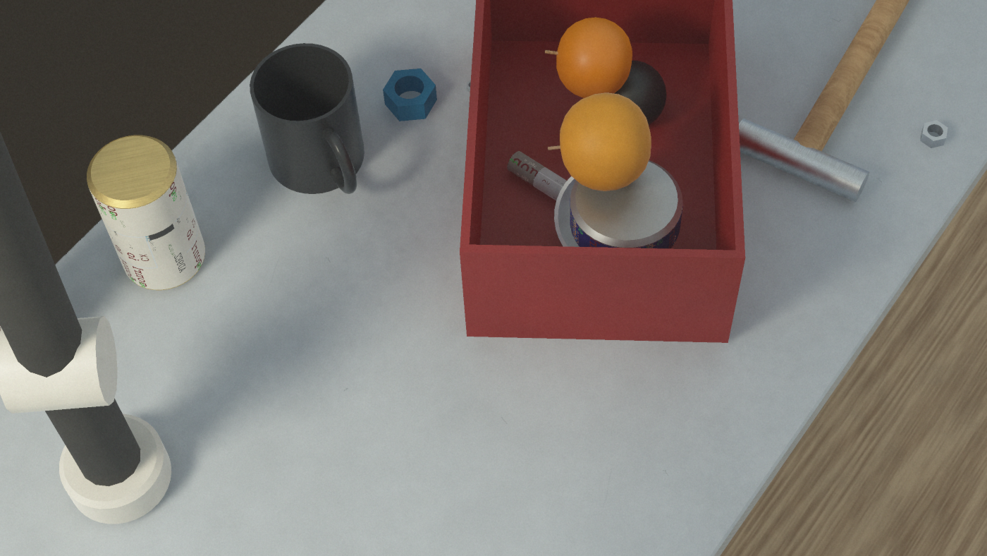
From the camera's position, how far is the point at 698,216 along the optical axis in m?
1.243

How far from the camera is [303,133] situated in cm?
120.0

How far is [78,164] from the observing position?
172.5 cm

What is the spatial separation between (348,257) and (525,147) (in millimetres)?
176

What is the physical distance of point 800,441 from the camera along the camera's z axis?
1.949 meters

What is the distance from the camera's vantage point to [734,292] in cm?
112.2

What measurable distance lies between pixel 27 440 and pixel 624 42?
545 millimetres

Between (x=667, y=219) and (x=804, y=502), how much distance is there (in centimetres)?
85.3

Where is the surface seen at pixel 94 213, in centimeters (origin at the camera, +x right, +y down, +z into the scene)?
(-46.3, -7.5, 179.8)

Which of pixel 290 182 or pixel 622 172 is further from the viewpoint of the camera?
pixel 290 182

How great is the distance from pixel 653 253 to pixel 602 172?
79mm

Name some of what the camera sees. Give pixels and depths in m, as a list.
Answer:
- hammer (827,114): 1.265 m

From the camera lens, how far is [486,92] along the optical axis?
128.2 cm

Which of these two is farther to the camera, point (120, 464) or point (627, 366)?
point (627, 366)

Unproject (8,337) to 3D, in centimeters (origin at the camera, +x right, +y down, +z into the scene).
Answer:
(-29.4, 3.6, 94.1)

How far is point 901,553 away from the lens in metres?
1.867

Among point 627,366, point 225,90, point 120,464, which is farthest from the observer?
point 225,90

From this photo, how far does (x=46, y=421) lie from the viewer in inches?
45.87
